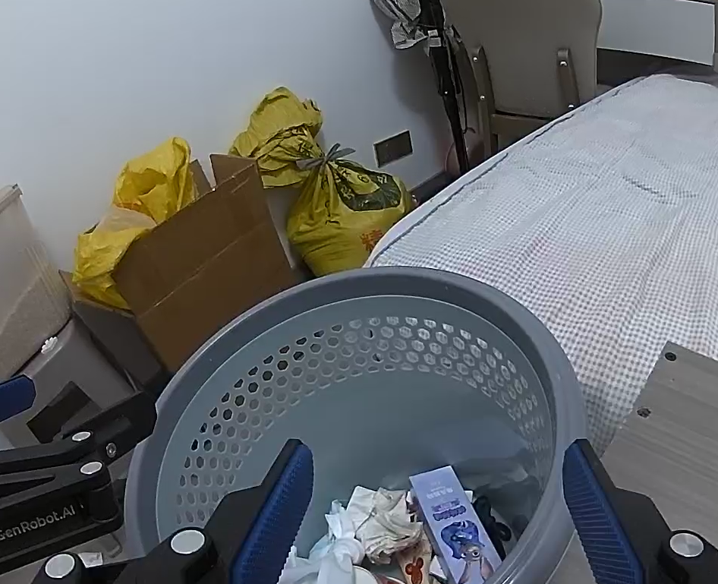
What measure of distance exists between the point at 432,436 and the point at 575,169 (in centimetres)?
48.5

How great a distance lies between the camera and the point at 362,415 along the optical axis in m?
0.393

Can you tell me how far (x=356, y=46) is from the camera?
4.558 feet

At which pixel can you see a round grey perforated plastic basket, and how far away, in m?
(360,310), 0.341 m

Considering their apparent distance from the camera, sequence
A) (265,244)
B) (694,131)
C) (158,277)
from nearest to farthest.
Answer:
(694,131), (158,277), (265,244)

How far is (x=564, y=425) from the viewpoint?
0.609 ft

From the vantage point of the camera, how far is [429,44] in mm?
1301

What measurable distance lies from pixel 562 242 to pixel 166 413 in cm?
45.2

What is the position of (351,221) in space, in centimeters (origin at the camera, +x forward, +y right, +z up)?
(129.5, -2.3, 19.6)

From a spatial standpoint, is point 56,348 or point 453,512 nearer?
point 453,512

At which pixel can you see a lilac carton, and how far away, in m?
[455, 531], 0.353 m

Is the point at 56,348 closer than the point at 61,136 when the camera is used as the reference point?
Yes

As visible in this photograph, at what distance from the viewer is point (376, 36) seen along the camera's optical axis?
1.414m

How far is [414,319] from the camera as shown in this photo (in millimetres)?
331

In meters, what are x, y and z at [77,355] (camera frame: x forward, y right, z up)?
(0.810, -0.571, -0.108)

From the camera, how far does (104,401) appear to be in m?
0.863

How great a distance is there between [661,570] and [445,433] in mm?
341

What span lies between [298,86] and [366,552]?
1300 millimetres

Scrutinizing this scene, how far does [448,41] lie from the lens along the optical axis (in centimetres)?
126.7
